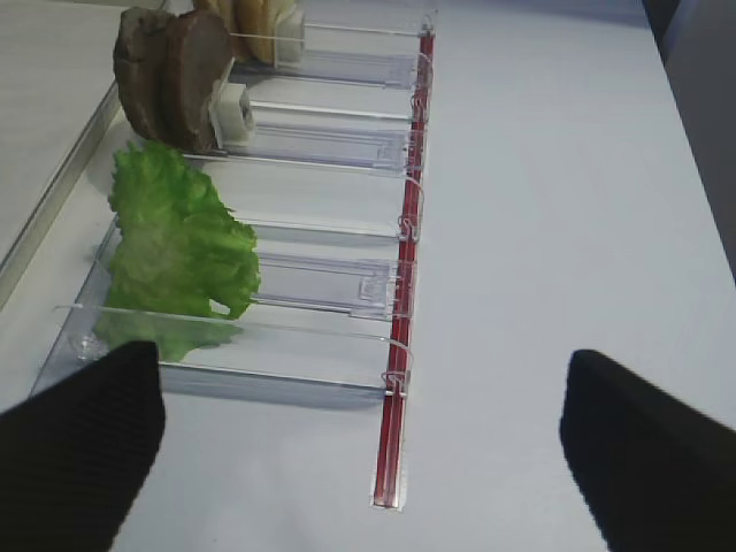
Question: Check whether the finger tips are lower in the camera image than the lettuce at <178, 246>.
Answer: Yes.

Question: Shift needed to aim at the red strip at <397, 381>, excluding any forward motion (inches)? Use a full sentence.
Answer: To center the red strip at <397, 381> on the tool axis, the gripper moves 0.6 in right and 4.1 in down.

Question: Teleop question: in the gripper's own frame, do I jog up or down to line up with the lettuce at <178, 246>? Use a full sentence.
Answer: In the tool frame, pointing straight at the lettuce at <178, 246> requires the gripper to move down.

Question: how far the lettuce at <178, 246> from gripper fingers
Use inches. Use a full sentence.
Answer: The distance from the fingertips to the lettuce at <178, 246> is 7.3 in.

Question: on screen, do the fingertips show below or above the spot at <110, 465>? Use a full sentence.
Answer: In the picture, the fingertips are above the spot at <110, 465>.

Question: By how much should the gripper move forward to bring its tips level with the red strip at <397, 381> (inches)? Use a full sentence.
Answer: The fingertips would come level with the red strip at <397, 381> after a forward move of 6.0 in.

